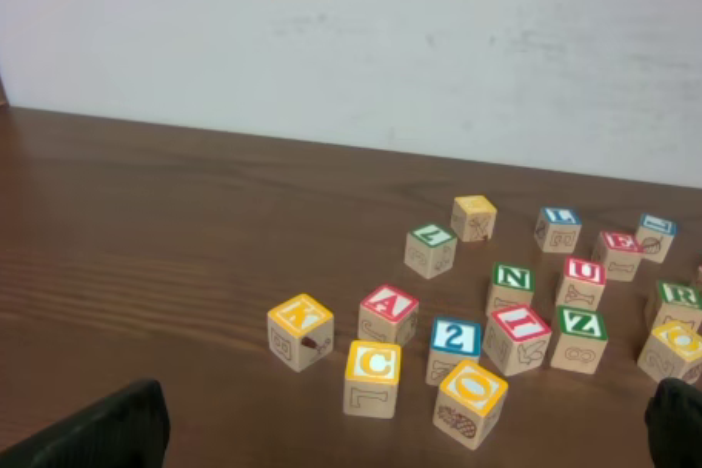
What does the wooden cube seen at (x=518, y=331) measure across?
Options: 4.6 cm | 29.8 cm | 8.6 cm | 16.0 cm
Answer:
4.6 cm
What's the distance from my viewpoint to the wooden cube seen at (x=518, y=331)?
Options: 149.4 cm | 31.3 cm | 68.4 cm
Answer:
31.3 cm
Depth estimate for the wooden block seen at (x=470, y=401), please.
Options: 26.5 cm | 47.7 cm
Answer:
26.5 cm
